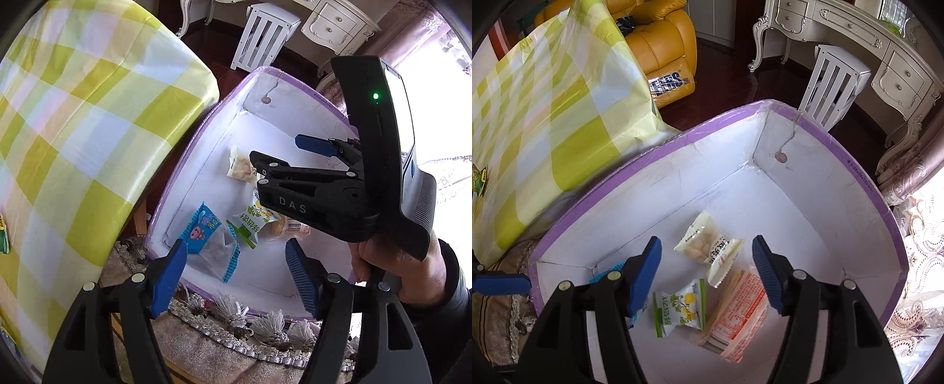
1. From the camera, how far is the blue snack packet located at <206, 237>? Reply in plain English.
That's 22.2 cm.
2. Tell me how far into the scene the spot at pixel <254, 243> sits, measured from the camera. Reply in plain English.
Approximately 26.4 cm.
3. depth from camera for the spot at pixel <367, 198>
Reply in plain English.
That's 8.3 cm.
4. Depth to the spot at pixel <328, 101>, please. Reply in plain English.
The spot at pixel <328, 101> sits about 25.2 cm away.
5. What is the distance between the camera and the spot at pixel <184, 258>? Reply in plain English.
About 10.8 cm from the camera.
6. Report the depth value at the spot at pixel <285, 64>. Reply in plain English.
That's 118.3 cm.
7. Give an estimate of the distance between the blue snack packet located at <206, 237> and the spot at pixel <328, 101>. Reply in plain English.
Somewhere around 29.0 cm.
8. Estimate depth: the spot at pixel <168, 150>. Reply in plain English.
Estimated at 14.2 cm.
